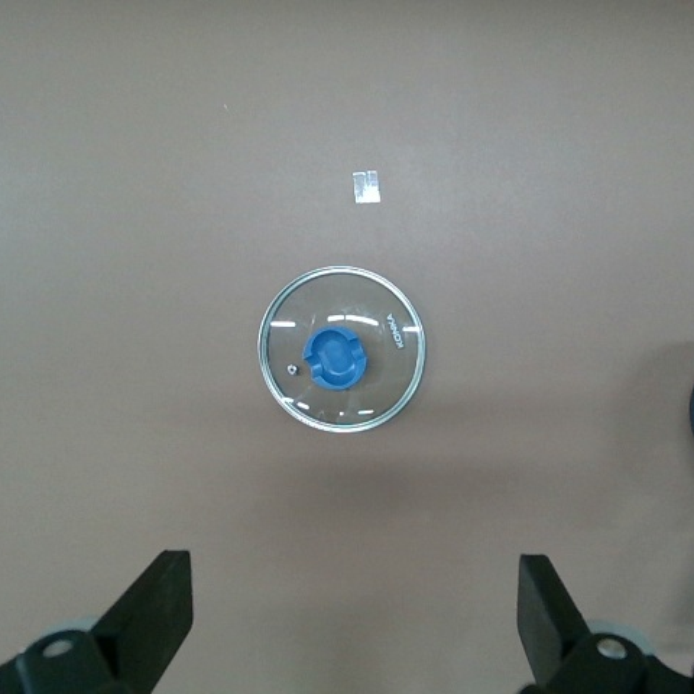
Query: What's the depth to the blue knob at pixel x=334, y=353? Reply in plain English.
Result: Approximately 53.1 centimeters.
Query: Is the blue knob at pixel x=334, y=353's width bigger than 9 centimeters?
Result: nope
